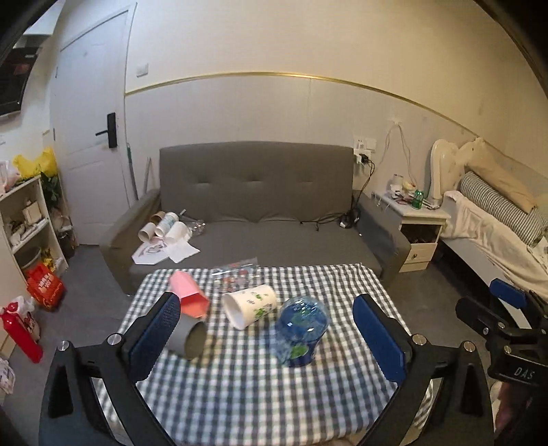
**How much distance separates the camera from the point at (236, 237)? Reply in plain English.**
The point at (236, 237) sits 1.040 meters from the camera.

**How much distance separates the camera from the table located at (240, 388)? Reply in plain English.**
The table located at (240, 388) sits 0.256 meters from the camera.

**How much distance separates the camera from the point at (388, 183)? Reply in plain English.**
The point at (388, 183) sits 1.298 meters from the camera.

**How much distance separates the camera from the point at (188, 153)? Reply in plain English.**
The point at (188, 153) sits 1.083 meters from the camera.

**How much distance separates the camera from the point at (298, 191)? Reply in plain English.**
The point at (298, 191) sits 1.169 meters from the camera.

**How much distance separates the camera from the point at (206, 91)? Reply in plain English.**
The point at (206, 91) sits 0.990 meters from the camera.

